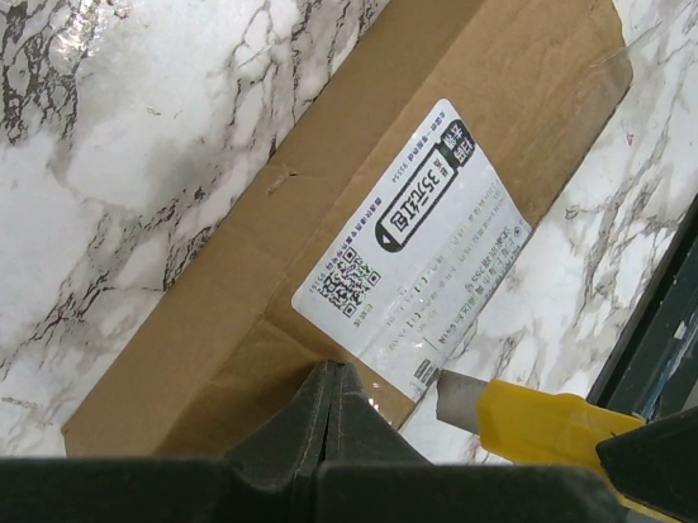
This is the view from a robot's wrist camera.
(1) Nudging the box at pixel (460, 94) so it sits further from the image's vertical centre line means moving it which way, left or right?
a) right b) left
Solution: a
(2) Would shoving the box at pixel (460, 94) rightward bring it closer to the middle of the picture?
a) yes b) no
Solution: b
